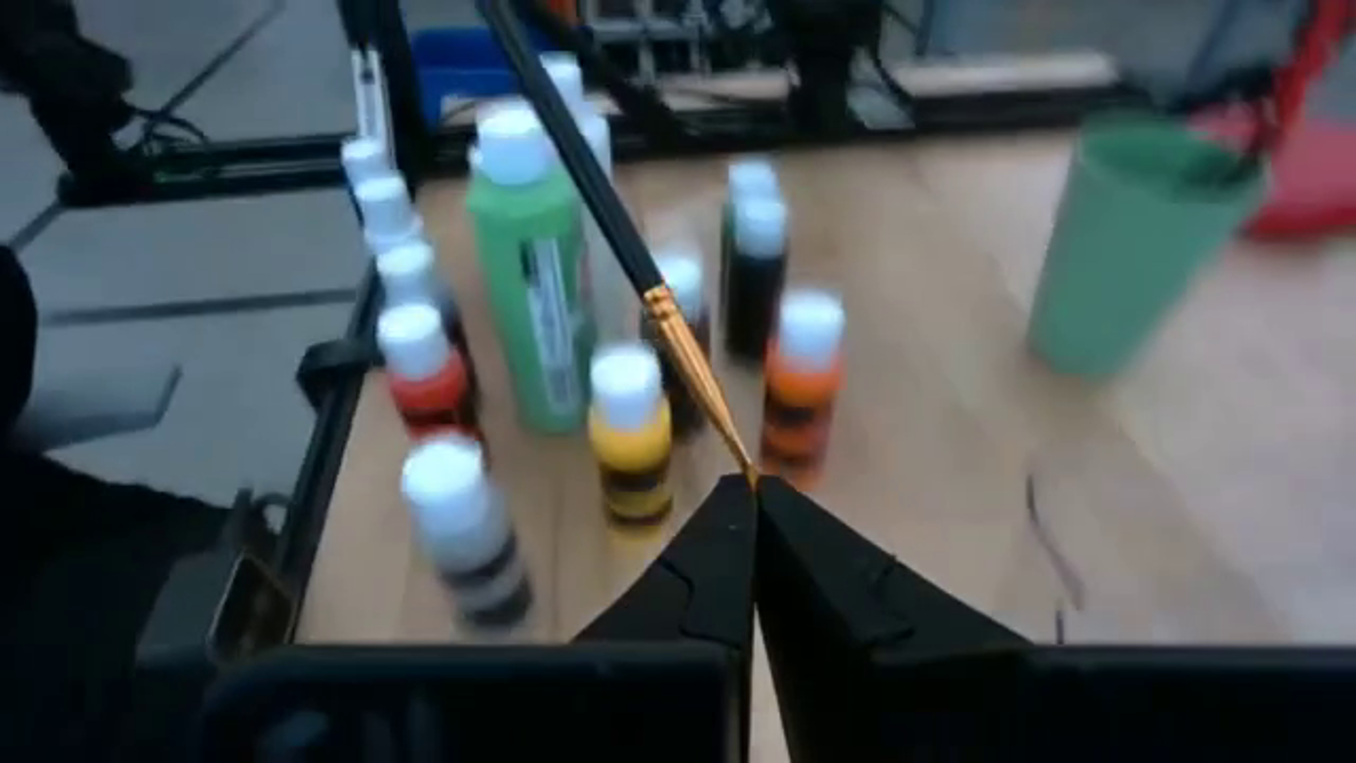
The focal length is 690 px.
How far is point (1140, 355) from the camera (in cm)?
41.8
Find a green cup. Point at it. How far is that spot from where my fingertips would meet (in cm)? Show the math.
Where the fingertips would meet: pixel (747, 503), depth ~ 10.9 cm
Green cup: pixel (1151, 204), depth ~ 32.2 cm
Forward = object depth - fingertip depth = 32.2 - 10.9 = 21.3 cm
Right of the fingertips ~ 21.2 cm
Down from the fingertips ~ -10.4 cm
Total distance = sqrt(forward**2 + right**2 + down**2) = sqrt(21.3**2 + 21.2**2 + (-10.4)**2) = 31.8 cm
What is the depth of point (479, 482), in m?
0.234
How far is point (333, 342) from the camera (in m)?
0.420
